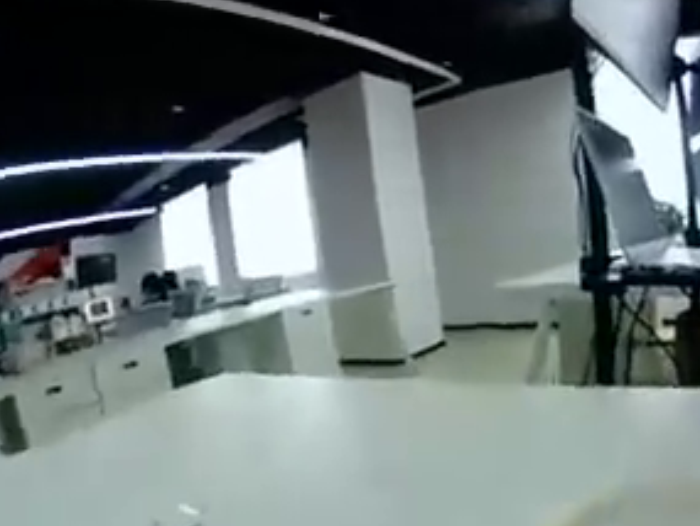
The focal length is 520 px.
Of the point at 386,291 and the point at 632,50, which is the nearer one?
the point at 632,50

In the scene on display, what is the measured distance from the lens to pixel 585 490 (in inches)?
13.90

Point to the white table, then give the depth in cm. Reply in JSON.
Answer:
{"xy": [266, 495], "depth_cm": 46.8}

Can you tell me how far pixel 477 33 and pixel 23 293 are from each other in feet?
16.547

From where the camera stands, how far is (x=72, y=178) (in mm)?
5131

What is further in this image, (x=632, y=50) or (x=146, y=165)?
(x=146, y=165)

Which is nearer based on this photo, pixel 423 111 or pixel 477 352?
pixel 477 352

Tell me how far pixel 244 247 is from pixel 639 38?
565.1 centimetres

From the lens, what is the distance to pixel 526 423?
1.730ft

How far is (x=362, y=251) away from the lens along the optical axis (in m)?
4.612

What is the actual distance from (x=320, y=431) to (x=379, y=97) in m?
4.388

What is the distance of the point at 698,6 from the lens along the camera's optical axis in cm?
330.6

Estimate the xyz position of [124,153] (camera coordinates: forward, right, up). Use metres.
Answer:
(4.973, -2.369, 1.218)

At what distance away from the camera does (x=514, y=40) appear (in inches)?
170.45

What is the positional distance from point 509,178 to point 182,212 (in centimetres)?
402.7

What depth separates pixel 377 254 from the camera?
4510 millimetres

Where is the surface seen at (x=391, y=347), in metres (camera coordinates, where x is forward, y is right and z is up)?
(4.322, 0.351, -0.714)

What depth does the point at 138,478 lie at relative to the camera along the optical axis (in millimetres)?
577
